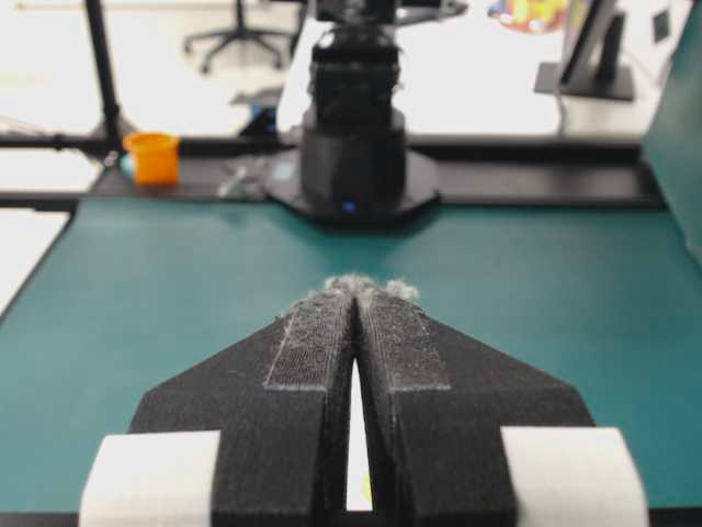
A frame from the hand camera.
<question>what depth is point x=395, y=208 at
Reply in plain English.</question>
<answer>The photo places point x=395, y=208 at a depth of 78.1 cm.</answer>
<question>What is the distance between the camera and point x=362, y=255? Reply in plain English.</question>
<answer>Along the camera's viewing axis, point x=362, y=255 is 72.8 cm out.</answer>
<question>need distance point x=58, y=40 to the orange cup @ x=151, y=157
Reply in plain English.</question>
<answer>The direct distance between point x=58, y=40 and the orange cup @ x=151, y=157 works out to 272.3 cm.</answer>
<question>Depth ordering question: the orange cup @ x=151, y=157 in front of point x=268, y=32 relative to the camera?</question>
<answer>yes</answer>
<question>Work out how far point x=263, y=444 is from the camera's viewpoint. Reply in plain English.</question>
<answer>The depth of point x=263, y=444 is 8.9 cm.</answer>
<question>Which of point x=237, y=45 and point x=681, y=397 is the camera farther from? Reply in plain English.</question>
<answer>For point x=237, y=45 versus point x=681, y=397, the deeper object is point x=237, y=45.</answer>
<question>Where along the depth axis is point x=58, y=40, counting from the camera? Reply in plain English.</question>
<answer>Relative to the camera, point x=58, y=40 sits at a depth of 318.7 cm.</answer>
